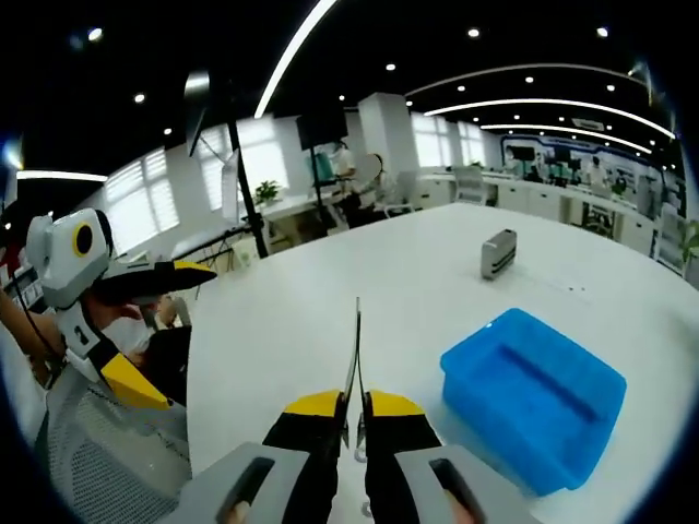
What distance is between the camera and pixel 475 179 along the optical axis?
2321 millimetres

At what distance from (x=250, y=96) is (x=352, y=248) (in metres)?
3.987

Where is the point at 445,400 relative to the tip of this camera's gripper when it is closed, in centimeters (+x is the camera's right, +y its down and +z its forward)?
(8.4, 5.3, 6.1)

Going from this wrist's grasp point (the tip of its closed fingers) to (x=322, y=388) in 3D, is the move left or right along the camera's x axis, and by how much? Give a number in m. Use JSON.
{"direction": "left", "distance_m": 0.036}

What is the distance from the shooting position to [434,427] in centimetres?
16.4

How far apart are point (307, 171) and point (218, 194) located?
69.36 inches

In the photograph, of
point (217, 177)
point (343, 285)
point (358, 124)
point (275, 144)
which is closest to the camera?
point (343, 285)

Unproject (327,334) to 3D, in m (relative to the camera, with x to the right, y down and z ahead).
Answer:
(-0.035, 0.075, 0.311)

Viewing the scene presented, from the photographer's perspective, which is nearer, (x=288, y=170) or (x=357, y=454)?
(x=357, y=454)

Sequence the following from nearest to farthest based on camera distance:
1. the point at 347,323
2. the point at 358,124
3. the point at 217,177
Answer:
the point at 347,323
the point at 217,177
the point at 358,124

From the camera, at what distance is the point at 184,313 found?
746mm

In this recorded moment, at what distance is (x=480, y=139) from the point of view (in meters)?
4.934

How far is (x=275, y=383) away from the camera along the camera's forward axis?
239mm

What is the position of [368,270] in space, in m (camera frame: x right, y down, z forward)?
(0.034, -0.020, 0.477)

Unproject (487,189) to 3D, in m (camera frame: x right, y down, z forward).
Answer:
(1.681, -1.127, 2.355)

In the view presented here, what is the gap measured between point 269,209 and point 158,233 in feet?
9.002

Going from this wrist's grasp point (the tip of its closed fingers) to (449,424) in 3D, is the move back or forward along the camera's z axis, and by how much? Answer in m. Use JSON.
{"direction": "forward", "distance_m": 0.037}

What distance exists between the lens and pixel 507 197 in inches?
80.63

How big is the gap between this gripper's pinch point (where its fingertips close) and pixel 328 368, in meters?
0.138

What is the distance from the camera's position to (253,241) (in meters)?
0.585

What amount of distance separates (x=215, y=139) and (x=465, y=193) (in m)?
4.241

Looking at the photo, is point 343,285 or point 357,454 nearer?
point 357,454

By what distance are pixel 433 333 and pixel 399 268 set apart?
0.679 ft

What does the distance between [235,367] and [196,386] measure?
68mm

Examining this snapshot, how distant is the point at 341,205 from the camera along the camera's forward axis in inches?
91.95

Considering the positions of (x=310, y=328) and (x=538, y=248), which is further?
(x=538, y=248)

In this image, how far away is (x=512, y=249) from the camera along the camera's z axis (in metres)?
0.368
